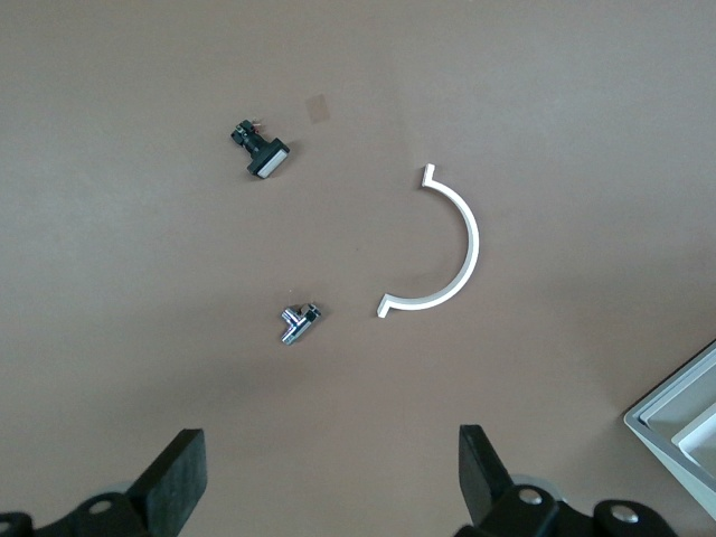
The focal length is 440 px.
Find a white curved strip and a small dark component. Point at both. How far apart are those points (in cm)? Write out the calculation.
White curved strip: at (396, 302), depth ≈ 53.8 cm
Small dark component: at (266, 156), depth ≈ 49.6 cm
Difference across the image ≈ 22.9 cm
Depth difference = 53.8 - 49.6 = 4.2 cm
Distance = sqrt(difference across the image^2 + depth difference^2) = sqrt(22.9^2 + 4.2^2) = 23.3 cm
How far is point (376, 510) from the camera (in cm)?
60.3
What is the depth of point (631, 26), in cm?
49.8
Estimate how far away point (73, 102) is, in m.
0.510
